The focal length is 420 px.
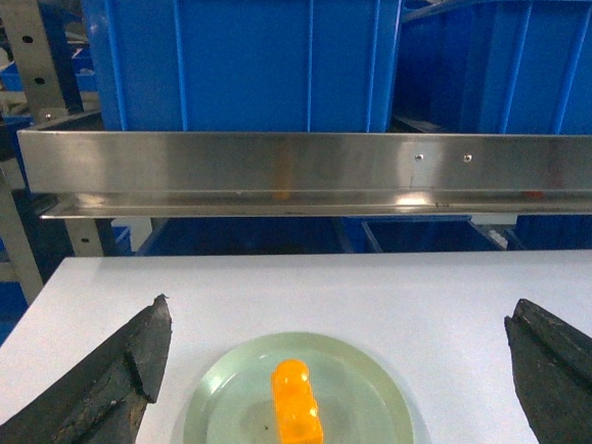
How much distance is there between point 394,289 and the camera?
0.507 metres

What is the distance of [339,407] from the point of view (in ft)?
1.166

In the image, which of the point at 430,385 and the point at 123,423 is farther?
the point at 430,385

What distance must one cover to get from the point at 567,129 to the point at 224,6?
410 millimetres

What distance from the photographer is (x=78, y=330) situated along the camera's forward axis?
0.435 metres

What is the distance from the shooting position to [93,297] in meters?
0.481

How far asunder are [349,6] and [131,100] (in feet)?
0.794

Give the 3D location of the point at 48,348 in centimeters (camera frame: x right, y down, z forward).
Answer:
(-25.0, 12.8, 41.4)

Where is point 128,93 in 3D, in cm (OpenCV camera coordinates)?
(-17.4, -13.4, 43.1)

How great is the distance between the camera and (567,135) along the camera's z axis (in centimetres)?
47.2

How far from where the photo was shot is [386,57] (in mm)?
430

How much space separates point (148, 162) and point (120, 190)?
0.161 feet

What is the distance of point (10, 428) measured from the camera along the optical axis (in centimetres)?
6.6

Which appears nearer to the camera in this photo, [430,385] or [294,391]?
[294,391]

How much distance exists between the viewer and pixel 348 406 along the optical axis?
0.356m

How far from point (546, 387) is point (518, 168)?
46.2cm

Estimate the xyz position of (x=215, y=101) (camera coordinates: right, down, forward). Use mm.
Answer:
(-85, -127, 437)

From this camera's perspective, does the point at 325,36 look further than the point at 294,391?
Yes

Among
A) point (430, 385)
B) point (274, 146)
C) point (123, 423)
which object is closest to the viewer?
point (123, 423)

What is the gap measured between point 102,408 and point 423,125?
52.2 centimetres

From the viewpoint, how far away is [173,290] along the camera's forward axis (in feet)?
1.620

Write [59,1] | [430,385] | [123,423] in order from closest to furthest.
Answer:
[123,423], [430,385], [59,1]

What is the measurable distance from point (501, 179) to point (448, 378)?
0.804 feet
